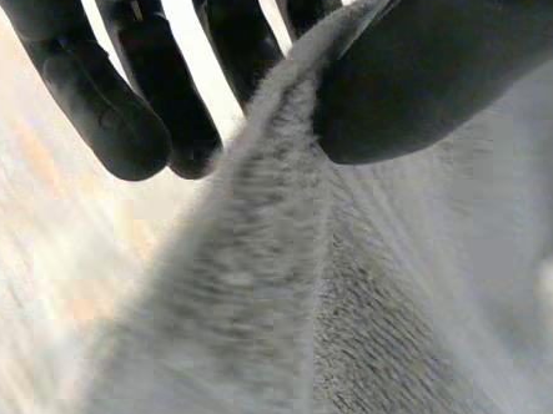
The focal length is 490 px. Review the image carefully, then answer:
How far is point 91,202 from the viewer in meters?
0.545

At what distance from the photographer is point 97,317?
20.76 inches

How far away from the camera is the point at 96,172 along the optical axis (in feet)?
1.806

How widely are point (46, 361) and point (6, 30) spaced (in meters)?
0.382

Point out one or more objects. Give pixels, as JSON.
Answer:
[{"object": "towel", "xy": [297, 303]}]

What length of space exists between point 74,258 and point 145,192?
0.104 m

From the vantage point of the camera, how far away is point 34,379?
512 mm

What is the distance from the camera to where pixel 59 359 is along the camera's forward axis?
517 millimetres

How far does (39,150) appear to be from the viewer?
0.549 m

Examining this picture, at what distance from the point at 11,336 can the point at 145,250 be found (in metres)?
0.162

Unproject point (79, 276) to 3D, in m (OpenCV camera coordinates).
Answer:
(-0.213, 0.075, 0.532)

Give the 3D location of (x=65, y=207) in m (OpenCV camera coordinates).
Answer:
(-0.234, 0.000, 0.542)

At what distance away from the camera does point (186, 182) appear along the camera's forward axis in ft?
1.830

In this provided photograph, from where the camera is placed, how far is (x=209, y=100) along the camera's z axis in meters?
0.575
